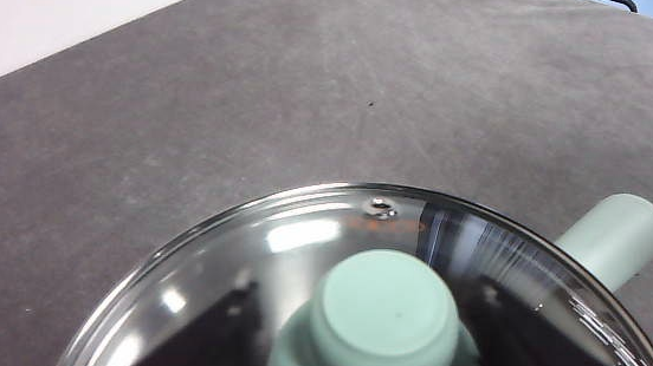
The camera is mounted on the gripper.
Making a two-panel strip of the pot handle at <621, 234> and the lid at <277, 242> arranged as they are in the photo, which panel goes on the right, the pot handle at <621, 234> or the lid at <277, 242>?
the pot handle
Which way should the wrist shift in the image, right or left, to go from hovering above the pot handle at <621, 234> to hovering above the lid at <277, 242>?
left
